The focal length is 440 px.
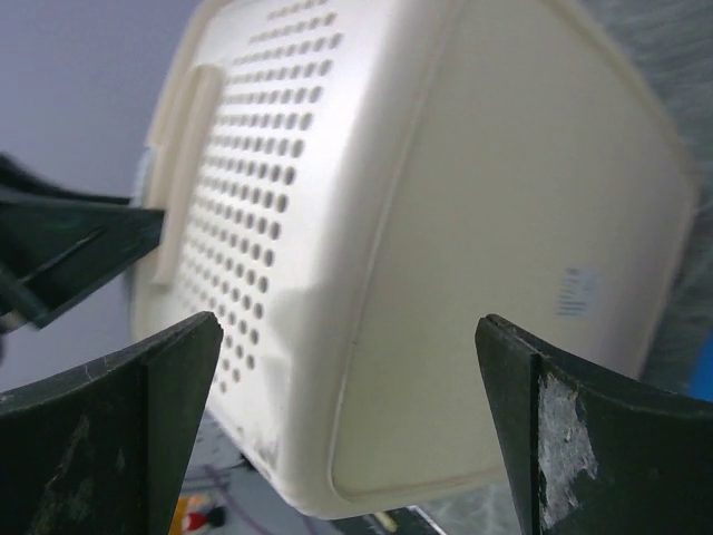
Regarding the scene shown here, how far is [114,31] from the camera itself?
2.267 feet

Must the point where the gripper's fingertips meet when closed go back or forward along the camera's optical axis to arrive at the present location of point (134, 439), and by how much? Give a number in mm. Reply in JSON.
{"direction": "back", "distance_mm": 59}

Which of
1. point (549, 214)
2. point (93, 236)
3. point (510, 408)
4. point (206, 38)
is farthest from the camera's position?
point (206, 38)

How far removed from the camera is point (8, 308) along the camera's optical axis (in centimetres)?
22.1

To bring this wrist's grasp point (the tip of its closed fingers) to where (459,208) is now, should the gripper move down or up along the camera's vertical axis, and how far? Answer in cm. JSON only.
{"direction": "up", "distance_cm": 3.7}

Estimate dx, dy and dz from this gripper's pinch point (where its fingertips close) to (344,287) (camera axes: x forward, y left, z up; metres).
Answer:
(-0.008, 0.003, 0.010)

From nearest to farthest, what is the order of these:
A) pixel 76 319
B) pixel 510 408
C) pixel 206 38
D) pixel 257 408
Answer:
pixel 510 408 → pixel 257 408 → pixel 206 38 → pixel 76 319

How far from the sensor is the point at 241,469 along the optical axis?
2.953 feet

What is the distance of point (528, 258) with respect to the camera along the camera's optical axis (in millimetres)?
199

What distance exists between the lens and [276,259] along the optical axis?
159 mm

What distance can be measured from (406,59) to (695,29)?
0.403 m

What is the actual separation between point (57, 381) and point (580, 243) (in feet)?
0.745

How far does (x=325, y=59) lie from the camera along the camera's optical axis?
0.518 ft

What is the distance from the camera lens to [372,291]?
14.6 cm

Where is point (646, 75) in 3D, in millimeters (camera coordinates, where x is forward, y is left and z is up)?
(412, -268, 180)

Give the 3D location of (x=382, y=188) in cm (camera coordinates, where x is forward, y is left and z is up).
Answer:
(13.9, -0.6, 2.4)

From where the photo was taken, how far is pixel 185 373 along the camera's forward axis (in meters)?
0.117

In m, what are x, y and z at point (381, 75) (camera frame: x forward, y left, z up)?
(0.137, -0.005, 0.059)

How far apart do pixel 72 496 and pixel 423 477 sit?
156 mm

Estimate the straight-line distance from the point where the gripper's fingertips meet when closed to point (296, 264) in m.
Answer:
0.026

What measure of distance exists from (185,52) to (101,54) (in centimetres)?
54.4

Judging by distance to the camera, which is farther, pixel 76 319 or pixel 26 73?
pixel 76 319

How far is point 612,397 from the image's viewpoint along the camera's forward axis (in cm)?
7.5

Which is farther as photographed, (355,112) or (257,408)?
(257,408)

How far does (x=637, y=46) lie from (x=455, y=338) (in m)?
0.413

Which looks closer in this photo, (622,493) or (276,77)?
(622,493)

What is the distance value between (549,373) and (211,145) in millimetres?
191
